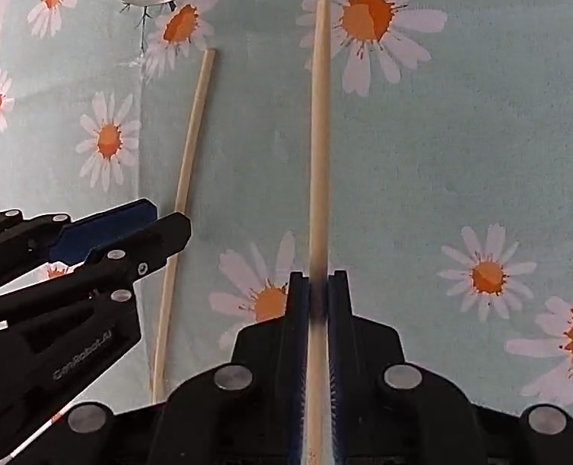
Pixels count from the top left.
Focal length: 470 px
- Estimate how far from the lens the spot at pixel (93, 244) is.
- 0.198 meters
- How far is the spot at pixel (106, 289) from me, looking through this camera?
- 0.156 meters
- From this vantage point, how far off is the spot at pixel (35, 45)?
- 0.280 meters
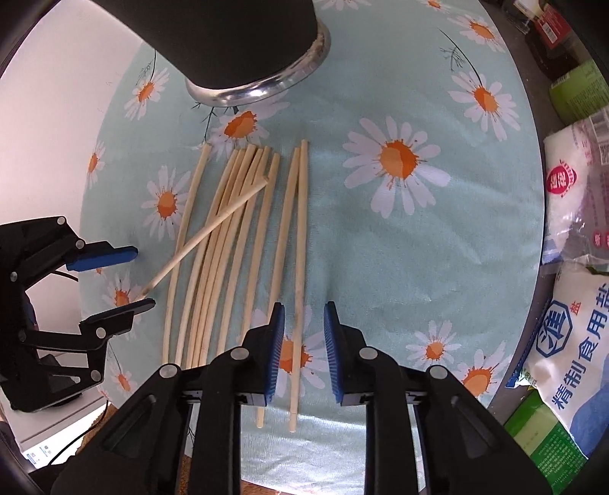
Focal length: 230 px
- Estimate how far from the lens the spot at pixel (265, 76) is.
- 0.117 meters
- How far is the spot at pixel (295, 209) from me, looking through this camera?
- 0.130 meters
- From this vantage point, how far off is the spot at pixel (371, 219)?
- 0.122 meters
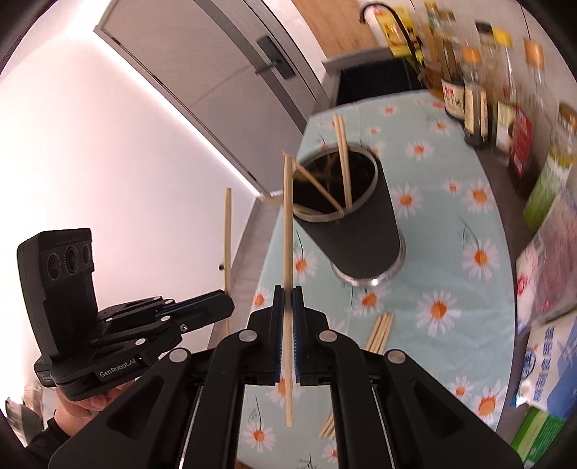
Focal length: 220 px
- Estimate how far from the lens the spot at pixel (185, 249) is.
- 1.417 meters
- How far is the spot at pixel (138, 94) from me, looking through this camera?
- 0.993 meters
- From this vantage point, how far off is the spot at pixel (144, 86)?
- 1.009 meters
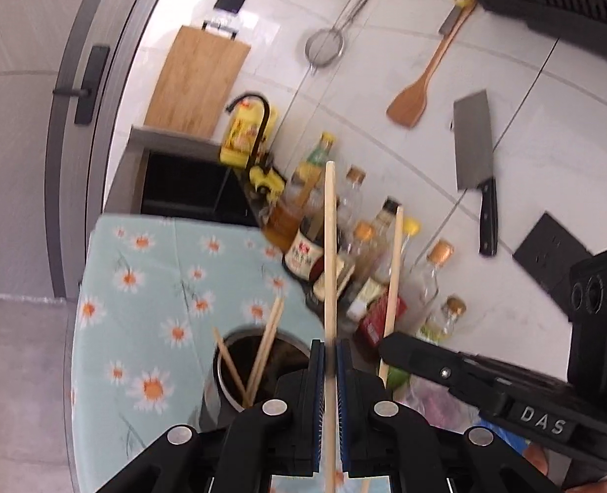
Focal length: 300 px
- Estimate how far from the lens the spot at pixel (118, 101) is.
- 0.808 meters
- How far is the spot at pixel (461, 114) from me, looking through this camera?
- 0.463 meters
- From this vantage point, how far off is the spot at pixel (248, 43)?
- 0.850 meters
